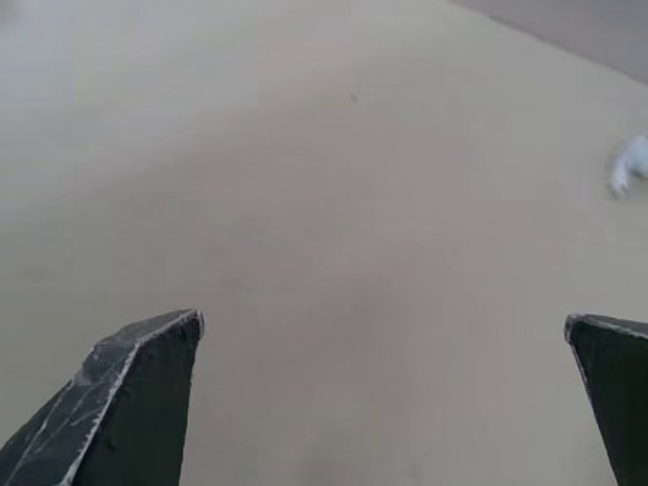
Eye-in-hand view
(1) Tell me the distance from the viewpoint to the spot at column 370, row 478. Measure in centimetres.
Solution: 13.8 centimeters
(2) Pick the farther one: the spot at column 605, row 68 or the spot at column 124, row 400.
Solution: the spot at column 605, row 68
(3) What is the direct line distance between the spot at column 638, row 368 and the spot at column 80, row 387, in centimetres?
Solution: 7.5 centimeters
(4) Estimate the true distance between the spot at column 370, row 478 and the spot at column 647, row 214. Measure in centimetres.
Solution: 15.4 centimeters
